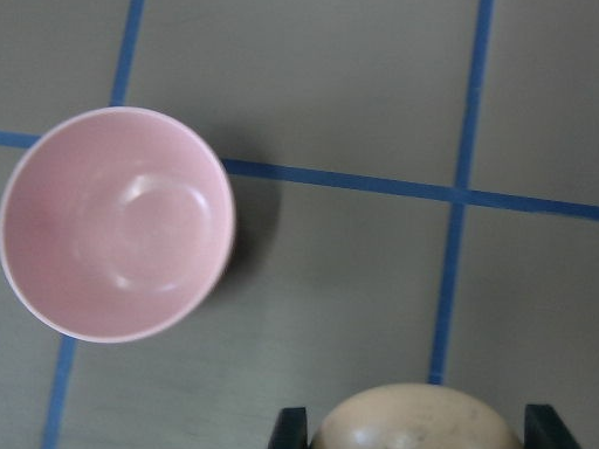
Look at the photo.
[INFO] measured depth of the empty pink bowl near <117, 225>: 37 cm
[INFO] 3D distance between the empty pink bowl near <117, 225> and the tan egg near <415, 447>: 30 cm
[INFO] the tan egg near <415, 447> camera depth: 14 cm
[INFO] width (the empty pink bowl near <117, 225>): 14 cm
